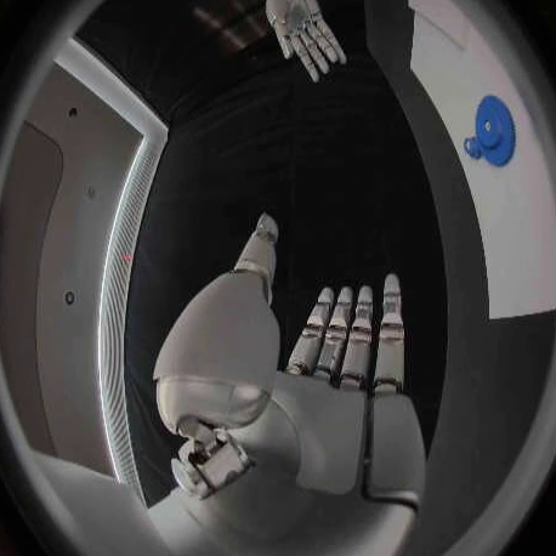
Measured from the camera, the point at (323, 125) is 27 in away.
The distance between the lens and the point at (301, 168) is 27 in.
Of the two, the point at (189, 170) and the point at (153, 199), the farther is the point at (153, 199).
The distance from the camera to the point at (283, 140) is 30 in.
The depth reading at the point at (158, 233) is 42 in.
